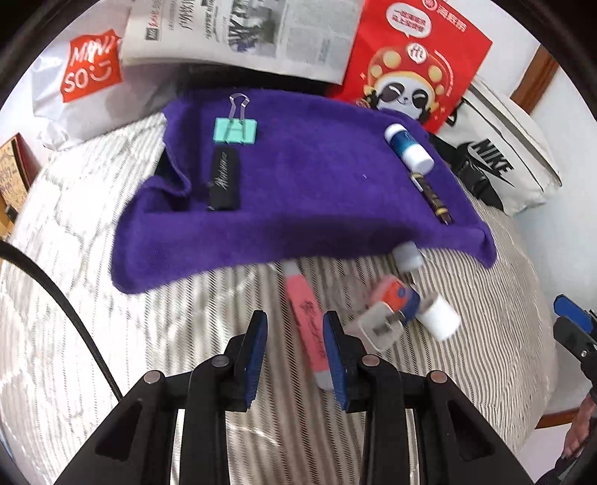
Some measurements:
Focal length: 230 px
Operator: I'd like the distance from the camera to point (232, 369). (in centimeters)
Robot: About 7.3 centimeters
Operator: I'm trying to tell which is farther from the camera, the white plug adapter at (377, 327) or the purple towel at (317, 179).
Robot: The purple towel
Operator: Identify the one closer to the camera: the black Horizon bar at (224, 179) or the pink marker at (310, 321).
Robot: The pink marker
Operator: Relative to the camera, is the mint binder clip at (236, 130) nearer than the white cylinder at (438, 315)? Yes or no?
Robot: No
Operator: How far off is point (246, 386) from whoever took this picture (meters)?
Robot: About 0.068 meters
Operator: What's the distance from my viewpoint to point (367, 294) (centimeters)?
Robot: About 16.8 centimeters
